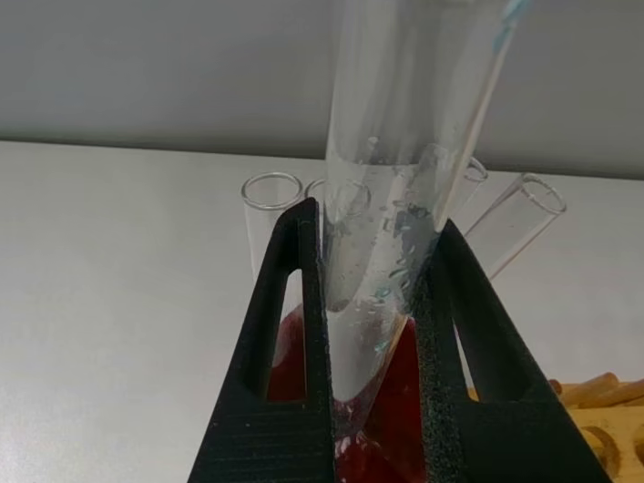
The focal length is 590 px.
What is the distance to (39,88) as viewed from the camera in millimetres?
319

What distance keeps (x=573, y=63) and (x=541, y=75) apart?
1.8cm

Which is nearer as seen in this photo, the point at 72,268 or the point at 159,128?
the point at 72,268

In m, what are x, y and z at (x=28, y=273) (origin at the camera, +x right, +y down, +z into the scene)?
(-0.158, 0.017, 0.312)

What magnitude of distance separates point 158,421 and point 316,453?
24.0 cm

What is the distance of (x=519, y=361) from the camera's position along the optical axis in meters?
0.087

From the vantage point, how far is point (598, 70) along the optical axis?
35.1 cm

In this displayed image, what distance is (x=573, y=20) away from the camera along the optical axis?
31.5 centimetres

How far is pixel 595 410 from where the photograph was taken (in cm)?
24.7

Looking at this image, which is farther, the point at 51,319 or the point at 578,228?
the point at 578,228

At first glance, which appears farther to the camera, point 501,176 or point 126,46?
point 501,176

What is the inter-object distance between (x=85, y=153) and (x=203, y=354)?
146 millimetres

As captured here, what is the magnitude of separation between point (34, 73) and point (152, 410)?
0.188 metres

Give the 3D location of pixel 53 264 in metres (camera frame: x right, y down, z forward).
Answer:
(-0.147, 0.013, 0.317)

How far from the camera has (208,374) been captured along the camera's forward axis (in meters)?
0.308

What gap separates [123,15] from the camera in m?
0.283

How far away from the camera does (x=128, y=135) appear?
14.18 inches
